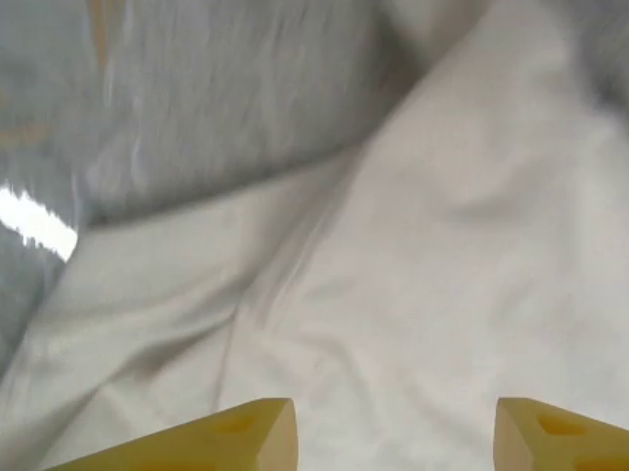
**Tell me which way, left or right, the TCP should go for the off-white cloth at pixel (501, 249).
Options: left | right**
right

**How far forward along the approach axis does the off-white cloth at pixel (501, 249) sit relative to the gripper's fingertips?
Options: 6.5 inches | 3.9 inches | 10.9 inches | 2.4 inches**
3.9 inches

